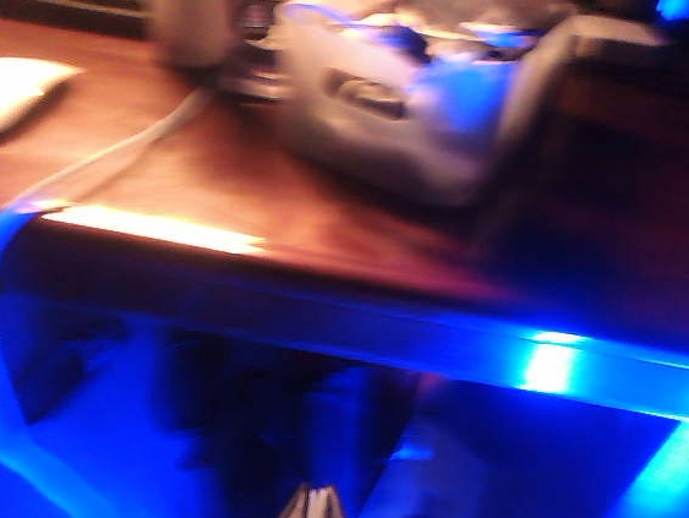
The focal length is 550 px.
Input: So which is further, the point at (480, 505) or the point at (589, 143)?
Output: the point at (480, 505)
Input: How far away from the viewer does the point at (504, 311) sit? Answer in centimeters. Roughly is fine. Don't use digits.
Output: twenty-nine centimetres
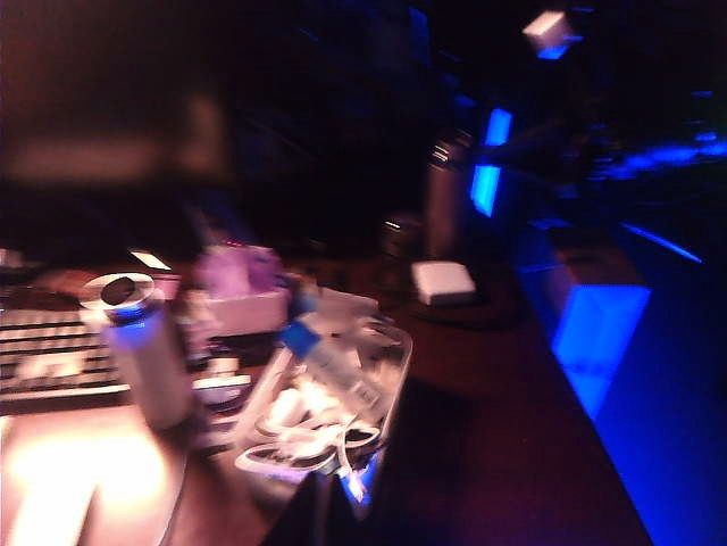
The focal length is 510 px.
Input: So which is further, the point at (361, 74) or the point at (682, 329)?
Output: the point at (682, 329)
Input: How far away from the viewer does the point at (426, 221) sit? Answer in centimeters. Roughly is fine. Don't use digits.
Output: eighty-eight centimetres
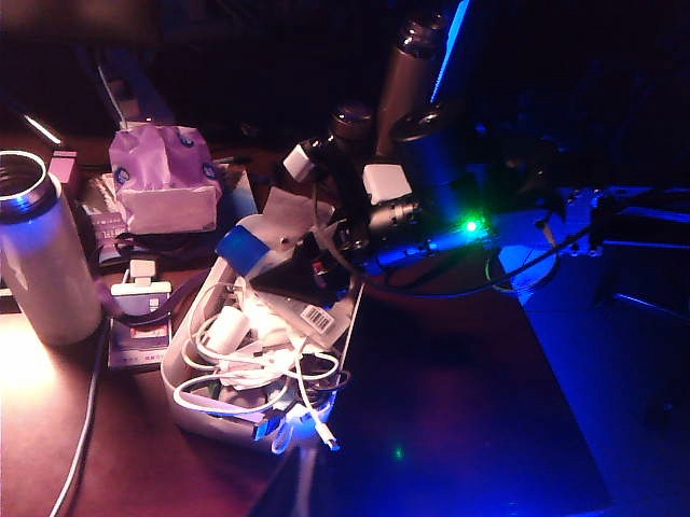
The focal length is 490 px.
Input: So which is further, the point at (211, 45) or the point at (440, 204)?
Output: the point at (211, 45)
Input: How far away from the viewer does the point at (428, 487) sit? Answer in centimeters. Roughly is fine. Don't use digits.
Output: forty-seven centimetres
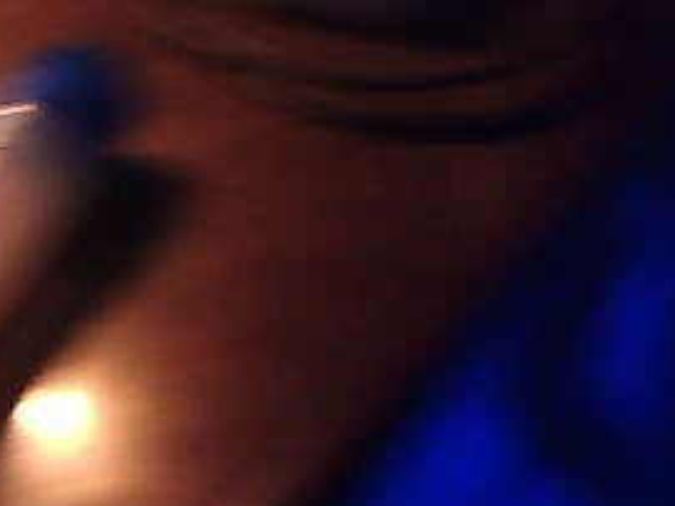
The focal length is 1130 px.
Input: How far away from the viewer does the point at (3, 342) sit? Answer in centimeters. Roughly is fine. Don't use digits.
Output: thirty centimetres
